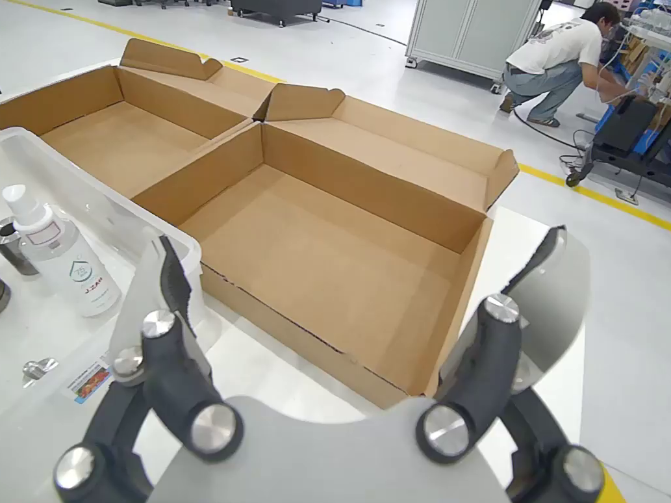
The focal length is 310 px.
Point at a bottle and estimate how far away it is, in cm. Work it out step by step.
Pixel: (56, 246)
Edge pixels: (35, 266), (78, 229)
Size in the image = sqrt((78 - 35)**2 + (266 - 229)**2) = 57 px
Actual size ~ 4.0 cm
Depth = focal length * actual size / size in the image = 310 * 4.0 / 57 = 21.8 cm
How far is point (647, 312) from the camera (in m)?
1.057
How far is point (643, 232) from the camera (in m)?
1.390
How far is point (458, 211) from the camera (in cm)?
35.5
